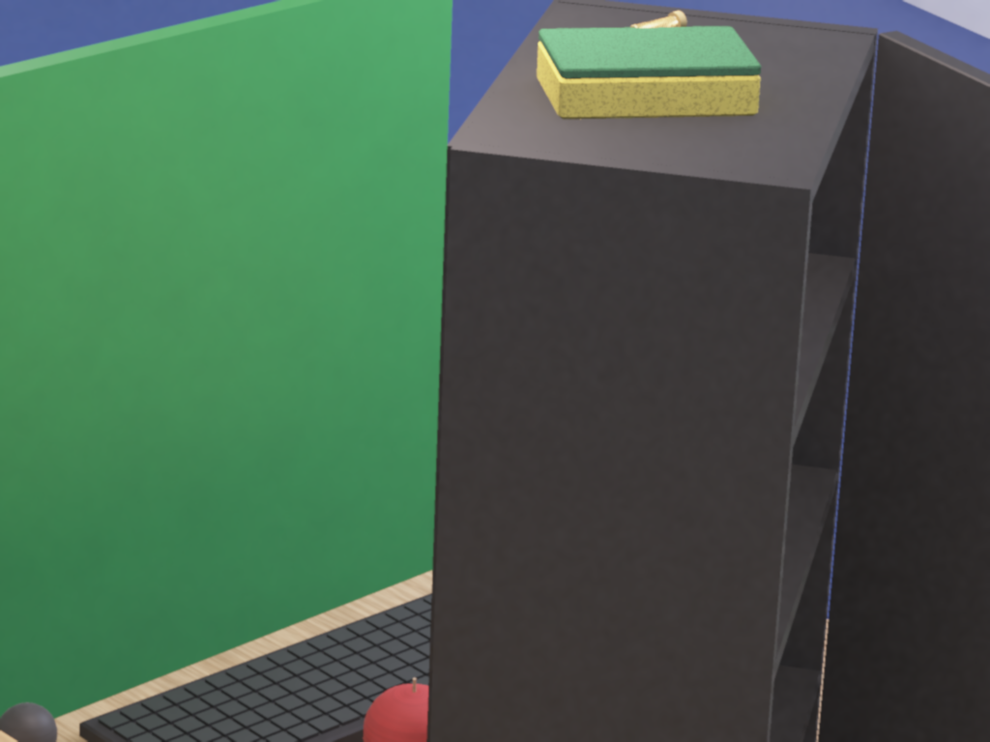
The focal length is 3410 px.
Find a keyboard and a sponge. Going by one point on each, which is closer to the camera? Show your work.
Keyboard: pixel (286, 688), depth ~ 246.8 cm
Sponge: pixel (648, 72), depth ~ 188.6 cm
Depths: 188.6 < 246.8
Answer: sponge
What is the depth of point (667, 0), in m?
7.015
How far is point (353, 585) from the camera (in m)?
2.927
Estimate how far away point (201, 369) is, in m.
2.719
